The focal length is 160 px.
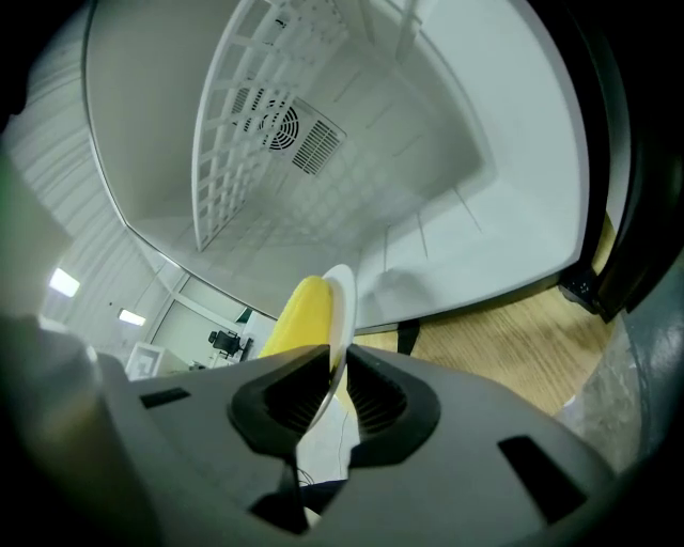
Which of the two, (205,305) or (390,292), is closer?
(390,292)

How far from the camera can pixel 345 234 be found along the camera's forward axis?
35.2 cm

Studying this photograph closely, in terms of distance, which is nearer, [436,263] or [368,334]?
[436,263]

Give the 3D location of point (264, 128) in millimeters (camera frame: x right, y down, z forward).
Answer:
(-105, -192, 164)

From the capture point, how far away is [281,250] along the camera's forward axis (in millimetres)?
329

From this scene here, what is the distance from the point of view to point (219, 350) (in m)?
3.00

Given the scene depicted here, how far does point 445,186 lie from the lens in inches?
7.66

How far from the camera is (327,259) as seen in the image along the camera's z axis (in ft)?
1.30

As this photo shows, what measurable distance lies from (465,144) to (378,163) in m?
0.13

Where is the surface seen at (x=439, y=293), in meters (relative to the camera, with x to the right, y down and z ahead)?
(0.095, 0.022, 0.141)

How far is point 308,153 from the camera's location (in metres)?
0.23

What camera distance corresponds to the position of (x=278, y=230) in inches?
13.43

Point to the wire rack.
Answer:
(247, 139)

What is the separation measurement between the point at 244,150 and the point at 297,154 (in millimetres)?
99

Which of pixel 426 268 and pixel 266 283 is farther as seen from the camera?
pixel 266 283

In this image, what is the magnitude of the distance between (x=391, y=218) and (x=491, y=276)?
19.7 cm

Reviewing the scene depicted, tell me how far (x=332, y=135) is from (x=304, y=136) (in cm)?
4.7

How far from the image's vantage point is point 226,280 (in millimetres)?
240
